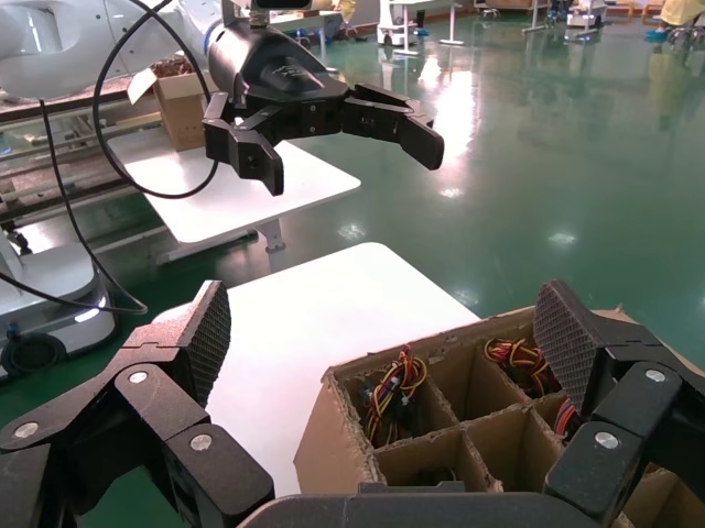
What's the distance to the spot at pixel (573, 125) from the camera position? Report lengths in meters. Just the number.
3.35

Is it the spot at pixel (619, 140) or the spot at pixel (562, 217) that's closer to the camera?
spot at pixel (562, 217)

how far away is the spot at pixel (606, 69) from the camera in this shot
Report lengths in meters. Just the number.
4.42

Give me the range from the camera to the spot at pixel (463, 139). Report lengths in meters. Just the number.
3.24

